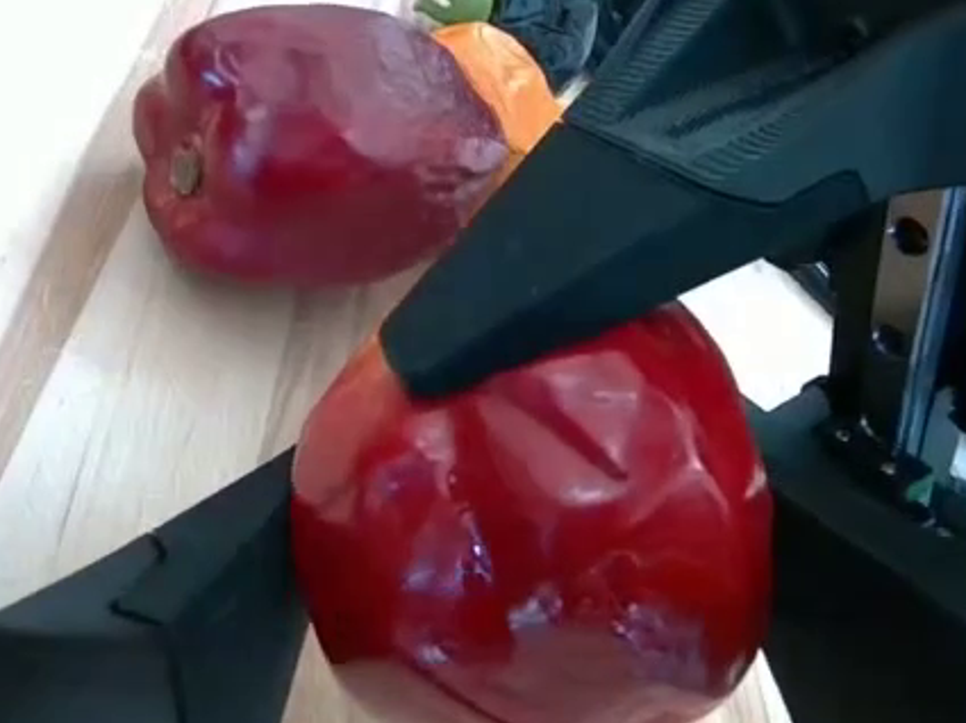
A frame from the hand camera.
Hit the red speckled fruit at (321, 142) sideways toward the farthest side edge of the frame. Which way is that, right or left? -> right
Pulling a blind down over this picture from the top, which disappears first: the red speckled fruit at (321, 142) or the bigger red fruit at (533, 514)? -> the red speckled fruit
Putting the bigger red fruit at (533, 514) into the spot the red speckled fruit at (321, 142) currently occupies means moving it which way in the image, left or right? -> left
